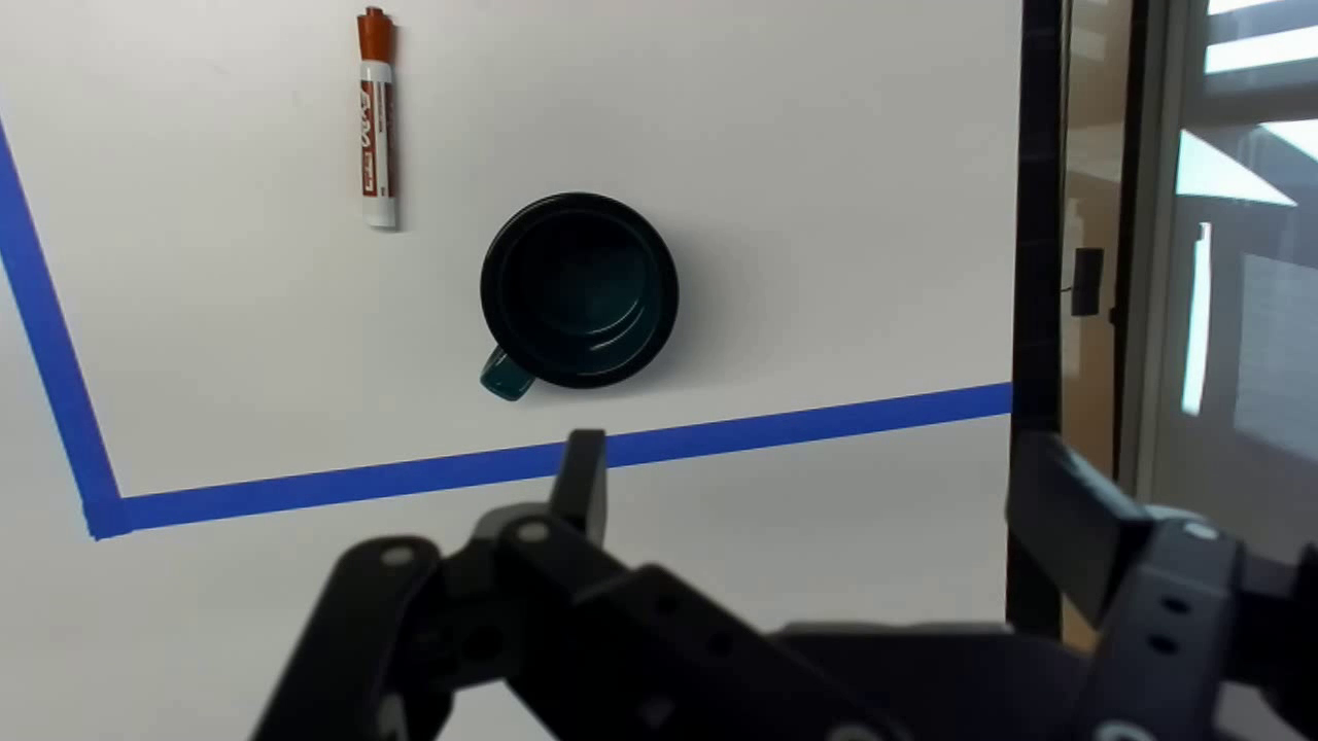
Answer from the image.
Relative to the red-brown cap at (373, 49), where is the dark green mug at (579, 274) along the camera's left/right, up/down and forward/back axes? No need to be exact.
right: 109 mm, down: 119 mm, forward: 49 mm
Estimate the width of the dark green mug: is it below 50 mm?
no
